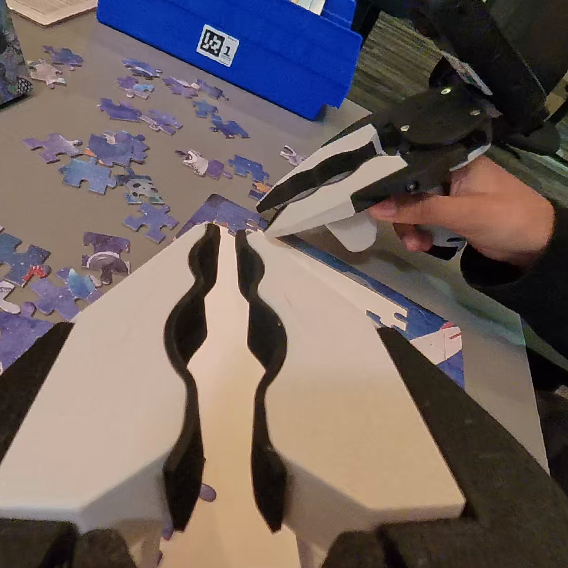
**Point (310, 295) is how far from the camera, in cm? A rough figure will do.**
11 cm

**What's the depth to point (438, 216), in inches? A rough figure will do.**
14 in

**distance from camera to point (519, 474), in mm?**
73 mm

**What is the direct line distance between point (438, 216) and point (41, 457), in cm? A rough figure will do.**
32 cm

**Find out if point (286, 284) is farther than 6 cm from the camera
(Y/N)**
Y

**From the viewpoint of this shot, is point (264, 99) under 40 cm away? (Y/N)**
N

